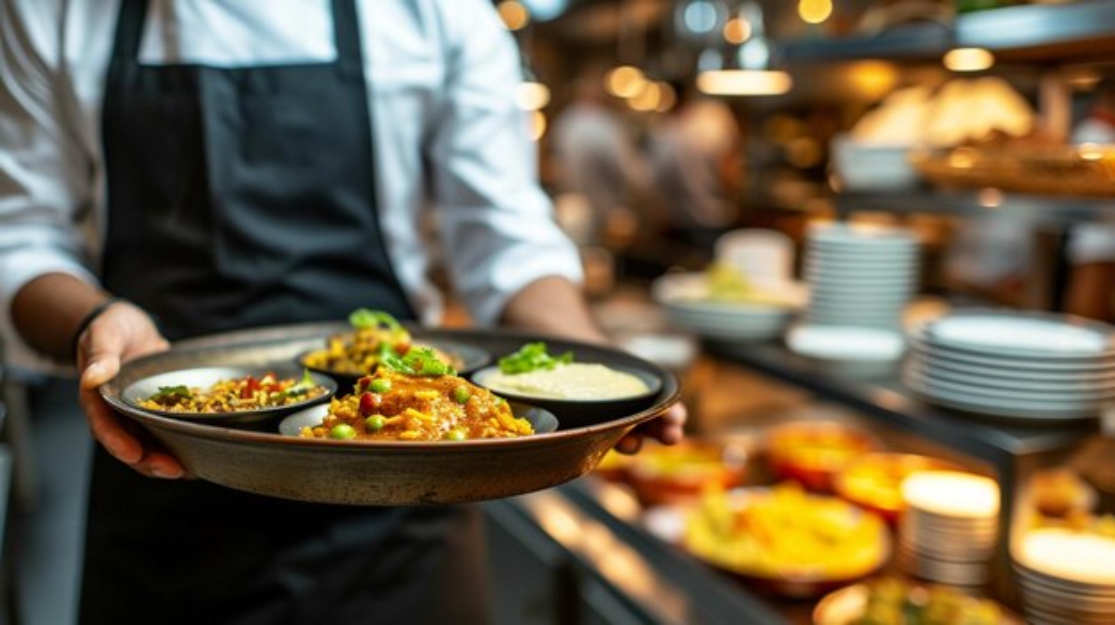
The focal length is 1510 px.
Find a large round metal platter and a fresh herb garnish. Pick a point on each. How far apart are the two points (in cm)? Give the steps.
Large round metal platter: pixel (378, 458), depth ≈ 99.3 cm
Fresh herb garnish: pixel (414, 362), depth ≈ 113.6 cm
Difference across the image ≈ 5.9 cm
Depth difference = 113.6 - 99.3 = 14.3 cm
Distance = √(difference across the image² + depth difference²) = √(5.9² + 14.3²) = 15.5 cm
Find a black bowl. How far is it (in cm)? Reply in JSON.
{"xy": [211, 380], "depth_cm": 125.1}
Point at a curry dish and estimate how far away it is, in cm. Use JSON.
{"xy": [419, 410], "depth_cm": 107.7}
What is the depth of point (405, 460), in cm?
99.7
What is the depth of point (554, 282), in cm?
150.3
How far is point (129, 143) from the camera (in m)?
1.408
